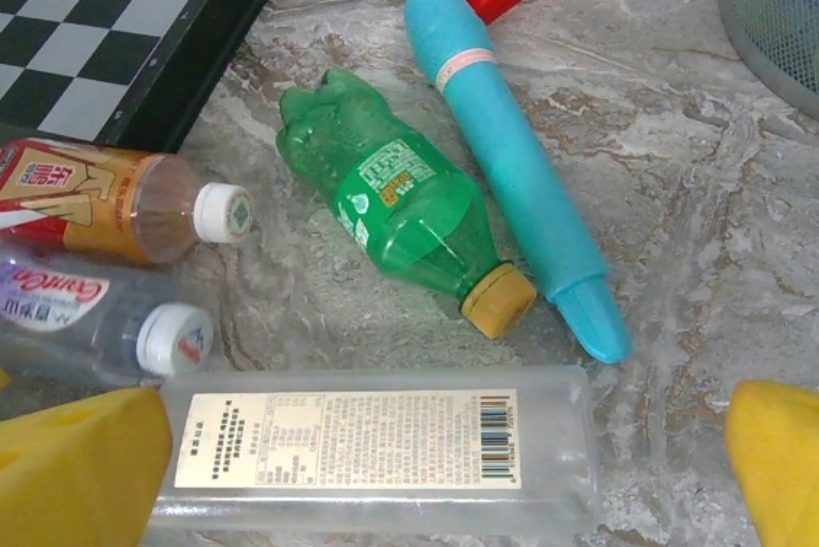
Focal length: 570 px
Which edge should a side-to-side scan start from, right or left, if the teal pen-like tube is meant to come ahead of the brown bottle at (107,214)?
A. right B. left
A
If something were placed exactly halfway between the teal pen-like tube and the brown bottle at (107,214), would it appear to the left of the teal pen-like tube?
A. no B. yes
B
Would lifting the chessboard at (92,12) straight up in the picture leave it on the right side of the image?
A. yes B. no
B
